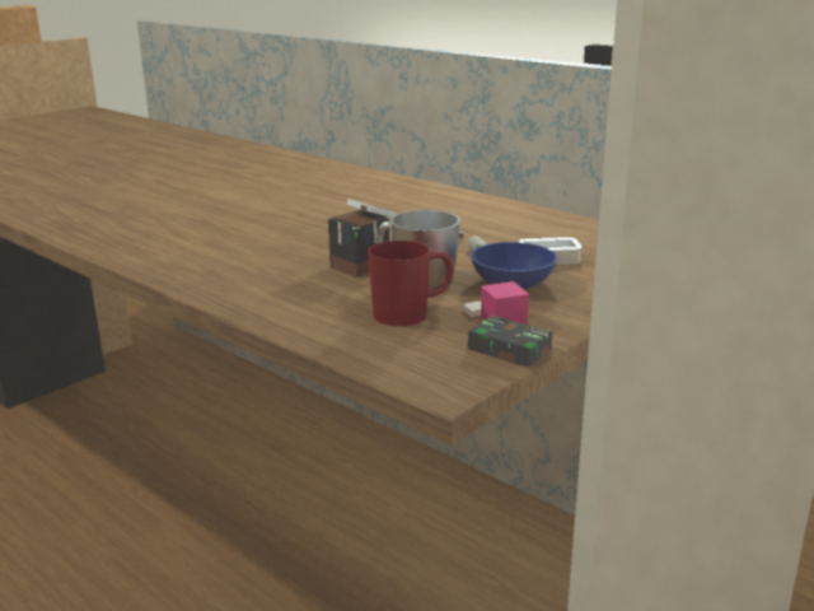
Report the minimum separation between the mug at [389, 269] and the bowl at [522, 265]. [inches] approximately 2.0 in
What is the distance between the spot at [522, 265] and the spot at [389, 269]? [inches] approximately 10.1 in
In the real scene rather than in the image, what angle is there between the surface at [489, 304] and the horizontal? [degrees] approximately 90°
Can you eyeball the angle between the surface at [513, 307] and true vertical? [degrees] approximately 0°
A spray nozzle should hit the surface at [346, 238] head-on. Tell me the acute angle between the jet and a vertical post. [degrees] approximately 90°
